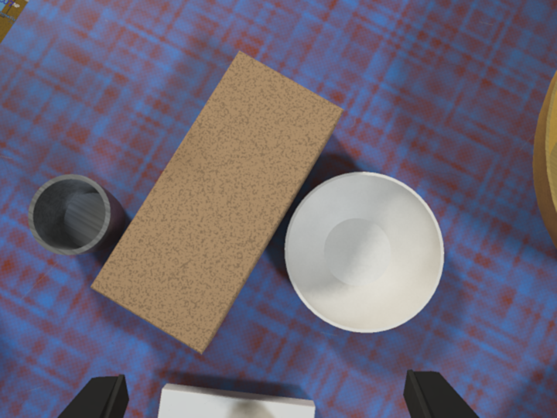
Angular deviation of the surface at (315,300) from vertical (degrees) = 42
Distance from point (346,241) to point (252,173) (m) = 0.07
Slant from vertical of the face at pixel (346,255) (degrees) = 90
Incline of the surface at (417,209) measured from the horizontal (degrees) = 50
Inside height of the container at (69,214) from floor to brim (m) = 0.03
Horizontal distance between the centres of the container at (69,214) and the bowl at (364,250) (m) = 0.15
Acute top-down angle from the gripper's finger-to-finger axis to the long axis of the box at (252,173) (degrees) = 59
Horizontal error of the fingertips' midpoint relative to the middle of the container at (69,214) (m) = 0.11
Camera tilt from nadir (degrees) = 7
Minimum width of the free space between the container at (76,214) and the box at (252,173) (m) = 0.01
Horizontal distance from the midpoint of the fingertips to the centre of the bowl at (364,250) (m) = 0.06
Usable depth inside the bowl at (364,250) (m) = 0.02
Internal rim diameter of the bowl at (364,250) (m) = 0.08
